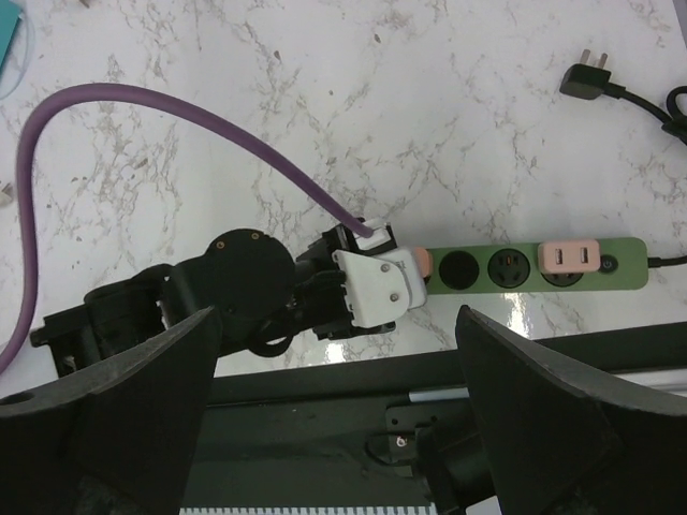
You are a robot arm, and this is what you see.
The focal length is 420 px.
The green socket strip at [626, 264], left or right of the fingertips, and how much? Use centimetres.
24.5 right
Along the gripper's pointing direction, would the green socket strip at [626, 264] lie beyond a 20 centimeters advance?
No
